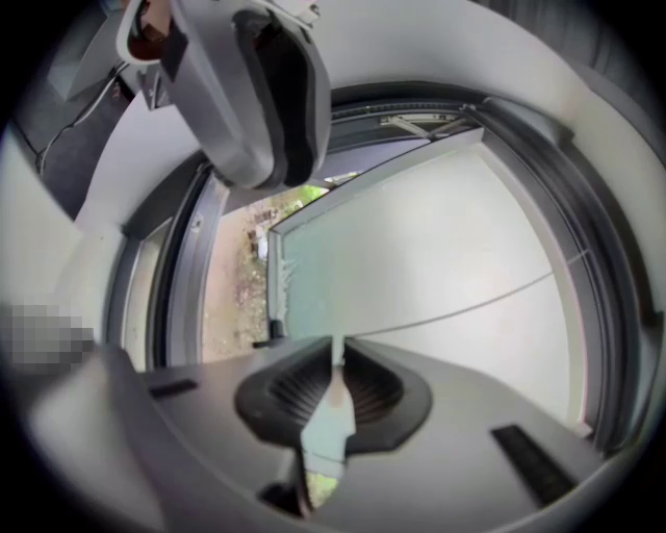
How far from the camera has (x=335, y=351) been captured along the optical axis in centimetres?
35.3

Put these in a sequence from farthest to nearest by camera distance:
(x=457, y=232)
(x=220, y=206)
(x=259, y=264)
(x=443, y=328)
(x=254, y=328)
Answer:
(x=259, y=264) → (x=254, y=328) → (x=220, y=206) → (x=457, y=232) → (x=443, y=328)

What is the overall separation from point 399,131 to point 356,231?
0.941 ft

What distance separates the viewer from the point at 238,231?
1.65 m

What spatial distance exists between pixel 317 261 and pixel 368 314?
0.696 feet

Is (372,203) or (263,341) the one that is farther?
(372,203)

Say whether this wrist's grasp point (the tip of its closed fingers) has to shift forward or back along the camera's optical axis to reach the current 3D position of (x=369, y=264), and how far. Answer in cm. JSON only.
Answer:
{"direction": "forward", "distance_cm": 26.7}

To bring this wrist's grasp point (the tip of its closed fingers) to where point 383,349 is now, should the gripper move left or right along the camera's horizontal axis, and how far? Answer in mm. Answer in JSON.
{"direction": "right", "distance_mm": 35}

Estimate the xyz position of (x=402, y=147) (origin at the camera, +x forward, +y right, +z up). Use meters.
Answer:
(0.359, 0.183, 0.321)

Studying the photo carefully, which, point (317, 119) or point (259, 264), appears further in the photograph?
point (259, 264)

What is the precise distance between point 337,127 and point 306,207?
0.26 m

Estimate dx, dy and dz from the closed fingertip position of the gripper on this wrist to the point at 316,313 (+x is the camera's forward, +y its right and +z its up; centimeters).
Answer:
(30.1, -4.5, -8.5)

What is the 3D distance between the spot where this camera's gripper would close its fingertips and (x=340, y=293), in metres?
0.29

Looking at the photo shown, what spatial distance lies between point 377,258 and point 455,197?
0.24 m

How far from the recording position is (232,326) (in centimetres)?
122.0

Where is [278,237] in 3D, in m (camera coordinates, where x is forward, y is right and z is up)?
(0.572, -0.221, 0.095)

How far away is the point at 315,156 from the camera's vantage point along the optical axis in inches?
2.52

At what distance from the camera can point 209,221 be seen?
0.33 metres

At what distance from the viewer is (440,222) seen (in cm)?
31.1

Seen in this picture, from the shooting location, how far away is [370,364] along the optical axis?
0.07 m

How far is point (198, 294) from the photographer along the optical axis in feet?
0.89

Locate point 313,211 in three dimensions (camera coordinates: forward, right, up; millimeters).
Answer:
(509, -76, 171)

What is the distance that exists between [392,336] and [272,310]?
1.142 ft

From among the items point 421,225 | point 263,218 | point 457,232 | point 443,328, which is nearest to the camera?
point 443,328

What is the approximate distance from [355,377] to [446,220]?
364mm

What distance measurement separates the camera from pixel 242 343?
4.029 ft

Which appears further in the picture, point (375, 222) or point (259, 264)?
point (259, 264)
